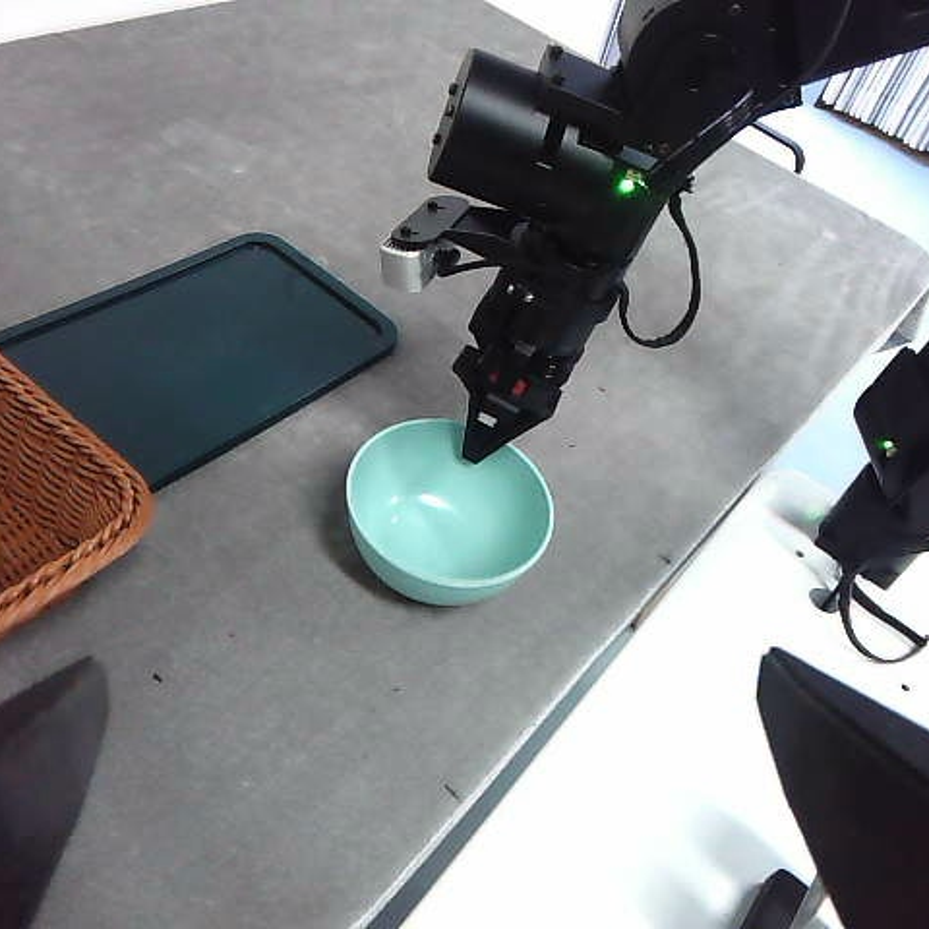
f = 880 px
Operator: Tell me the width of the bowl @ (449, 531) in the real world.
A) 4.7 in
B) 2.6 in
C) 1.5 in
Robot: A
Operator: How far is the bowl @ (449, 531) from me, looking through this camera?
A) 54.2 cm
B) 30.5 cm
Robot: A
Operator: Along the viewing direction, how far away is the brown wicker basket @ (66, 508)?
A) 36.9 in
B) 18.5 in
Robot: B
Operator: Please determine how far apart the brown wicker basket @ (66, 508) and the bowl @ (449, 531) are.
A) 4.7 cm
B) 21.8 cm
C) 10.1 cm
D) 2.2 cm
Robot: B
